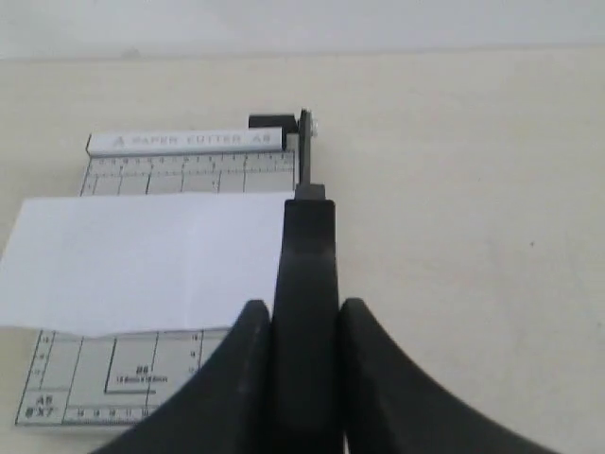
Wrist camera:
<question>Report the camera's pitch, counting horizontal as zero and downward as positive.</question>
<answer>62 deg</answer>
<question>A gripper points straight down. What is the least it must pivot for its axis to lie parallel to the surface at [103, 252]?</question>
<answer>89 deg</answer>
